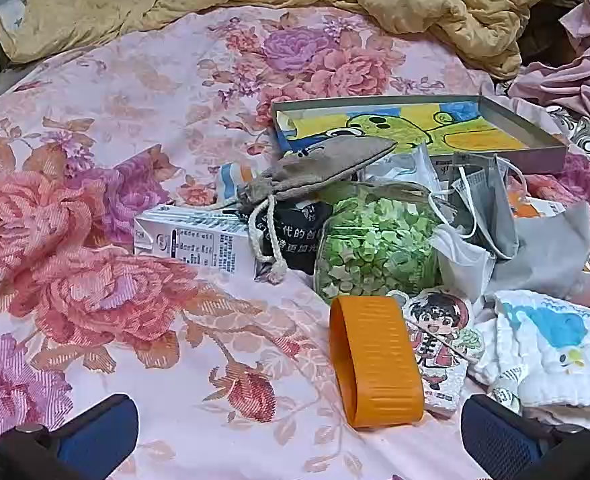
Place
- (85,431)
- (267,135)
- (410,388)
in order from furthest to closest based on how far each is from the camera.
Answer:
(267,135) → (410,388) → (85,431)

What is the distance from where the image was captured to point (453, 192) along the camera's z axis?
0.409 m

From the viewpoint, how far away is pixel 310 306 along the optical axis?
0.368m

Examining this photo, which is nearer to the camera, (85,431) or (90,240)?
(85,431)

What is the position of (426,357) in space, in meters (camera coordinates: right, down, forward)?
(0.084, 0.074, 0.307)

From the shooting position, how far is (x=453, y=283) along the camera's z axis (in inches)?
13.42

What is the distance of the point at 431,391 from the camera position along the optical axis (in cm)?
28.7

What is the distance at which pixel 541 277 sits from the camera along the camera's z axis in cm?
36.6

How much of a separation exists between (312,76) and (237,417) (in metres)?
0.693

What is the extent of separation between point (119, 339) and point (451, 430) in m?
0.217

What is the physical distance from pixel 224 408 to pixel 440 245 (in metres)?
0.173

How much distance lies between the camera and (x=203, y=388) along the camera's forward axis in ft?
0.908

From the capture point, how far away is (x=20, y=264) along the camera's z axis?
0.327 metres

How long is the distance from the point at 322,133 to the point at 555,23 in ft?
1.955

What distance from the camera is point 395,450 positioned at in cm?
25.6

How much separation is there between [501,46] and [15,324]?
0.918m

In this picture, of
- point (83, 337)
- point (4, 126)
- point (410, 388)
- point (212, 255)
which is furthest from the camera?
point (4, 126)

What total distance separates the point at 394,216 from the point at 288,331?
0.530 feet

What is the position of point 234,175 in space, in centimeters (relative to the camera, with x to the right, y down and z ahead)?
(-6.3, -6.7, 52.0)

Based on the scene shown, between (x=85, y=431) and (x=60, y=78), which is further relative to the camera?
(x=60, y=78)

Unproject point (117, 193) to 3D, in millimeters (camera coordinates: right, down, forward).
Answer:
(-168, -46, 457)

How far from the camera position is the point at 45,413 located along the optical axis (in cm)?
24.8

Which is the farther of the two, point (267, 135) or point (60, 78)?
point (267, 135)
